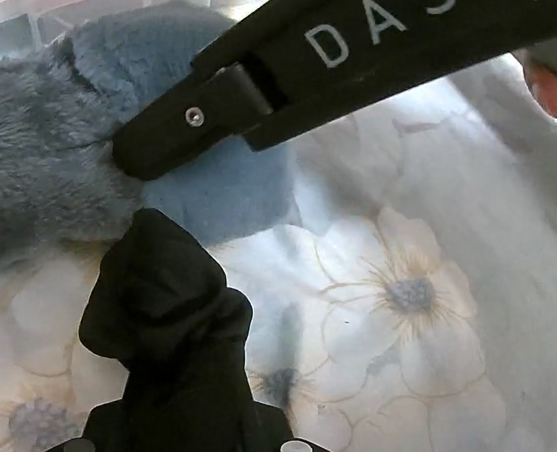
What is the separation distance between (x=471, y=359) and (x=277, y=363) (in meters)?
0.08

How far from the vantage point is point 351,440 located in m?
0.12

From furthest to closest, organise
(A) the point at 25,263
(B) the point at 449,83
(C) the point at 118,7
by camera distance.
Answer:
(B) the point at 449,83
(C) the point at 118,7
(A) the point at 25,263

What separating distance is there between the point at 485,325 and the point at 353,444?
7.7 centimetres

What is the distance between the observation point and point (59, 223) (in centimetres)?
10.2

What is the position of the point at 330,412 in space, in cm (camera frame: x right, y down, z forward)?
(1.8, 5.6, 11.7)

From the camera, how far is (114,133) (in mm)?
101

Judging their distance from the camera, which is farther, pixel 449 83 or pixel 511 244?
pixel 449 83

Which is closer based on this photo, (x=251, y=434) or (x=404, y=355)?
(x=251, y=434)

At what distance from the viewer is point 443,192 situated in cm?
18.0

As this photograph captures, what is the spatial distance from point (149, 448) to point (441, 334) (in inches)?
4.38

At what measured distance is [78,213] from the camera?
102 millimetres

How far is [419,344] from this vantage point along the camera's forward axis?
138 millimetres

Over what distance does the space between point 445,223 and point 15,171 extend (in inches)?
6.34

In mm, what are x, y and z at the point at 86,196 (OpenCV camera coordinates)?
(-50, -9, 101)

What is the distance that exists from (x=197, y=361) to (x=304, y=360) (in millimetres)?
45

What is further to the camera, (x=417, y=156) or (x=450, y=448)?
(x=417, y=156)

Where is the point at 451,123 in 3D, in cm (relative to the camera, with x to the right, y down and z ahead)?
(9.8, -5.8, 21.1)

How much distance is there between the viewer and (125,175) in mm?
104

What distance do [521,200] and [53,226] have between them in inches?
8.63

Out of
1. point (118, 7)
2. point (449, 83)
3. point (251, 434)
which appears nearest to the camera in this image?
point (251, 434)

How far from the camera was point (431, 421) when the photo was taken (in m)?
0.12

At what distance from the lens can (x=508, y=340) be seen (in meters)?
0.15
